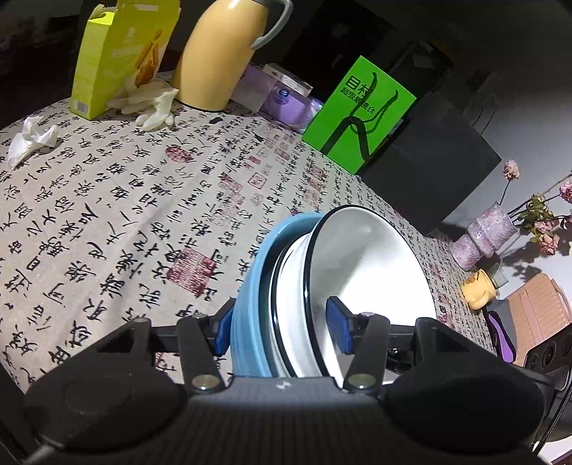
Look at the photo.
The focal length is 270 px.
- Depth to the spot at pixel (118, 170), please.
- The spot at pixel (118, 170) appears at a camera distance of 28.0 centimeters.
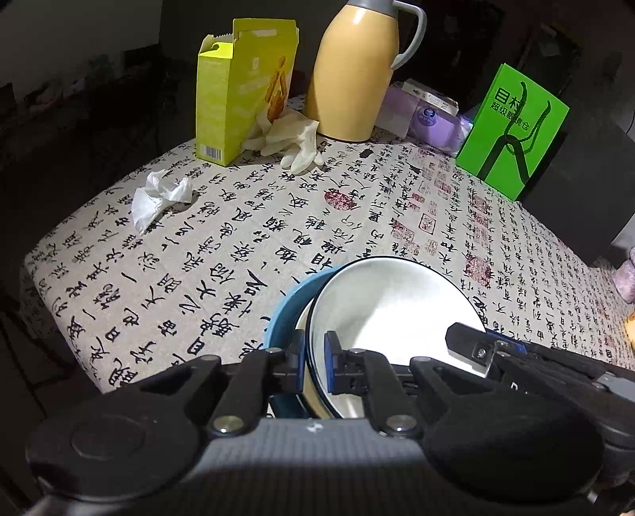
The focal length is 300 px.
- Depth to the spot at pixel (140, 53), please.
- The spot at pixel (140, 53) appears at a camera distance of 155.7 centimeters.
